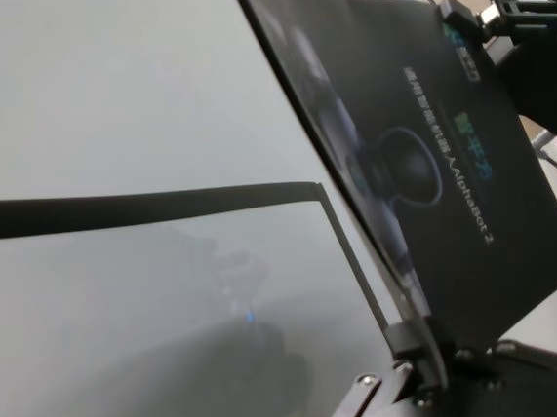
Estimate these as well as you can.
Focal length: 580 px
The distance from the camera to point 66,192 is 9.8 inches.
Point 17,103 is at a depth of 9.5 inches.
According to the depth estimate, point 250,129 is 14.8 inches from the camera.
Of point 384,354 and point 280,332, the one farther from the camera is point 384,354.
